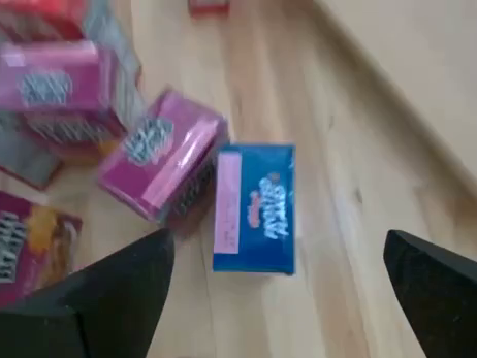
Looking at the image, is the pink box located at [158, 170] to the left or to the right of the gripper's fingertips?
=> Left
The pink box located at [158, 170] is where the Raisin Bran box located at [254, 209] has to end up. Which way does it move, left or right?
=> Left
Picture the gripper moving 4.9 inches forward the way it points: would its fingertips end up past the Raisin Bran box located at [254, 209]? Reply YES or NO.
=> YES
